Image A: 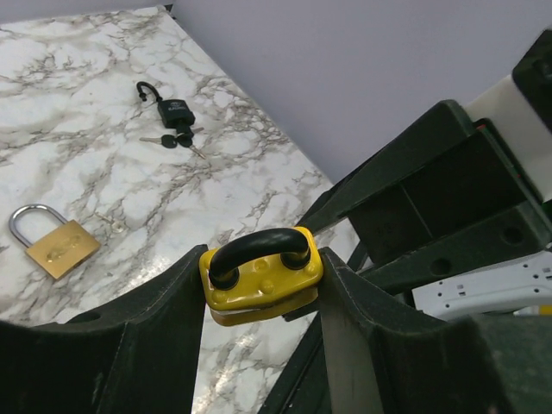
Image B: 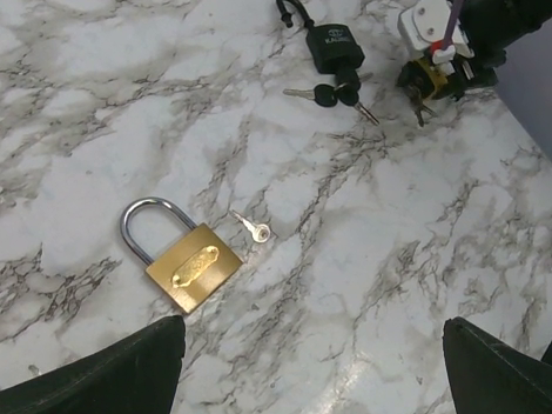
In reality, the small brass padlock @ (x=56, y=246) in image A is sixty-one millimetres wide.
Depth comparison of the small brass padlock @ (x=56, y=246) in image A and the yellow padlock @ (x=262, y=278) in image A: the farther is the small brass padlock.
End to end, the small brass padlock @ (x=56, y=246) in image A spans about one hundred six millimetres.
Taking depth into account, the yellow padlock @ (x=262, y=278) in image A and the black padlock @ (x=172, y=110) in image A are five hundred sixty-three millimetres apart.
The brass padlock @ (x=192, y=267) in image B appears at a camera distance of three hundred eighty-one millimetres.
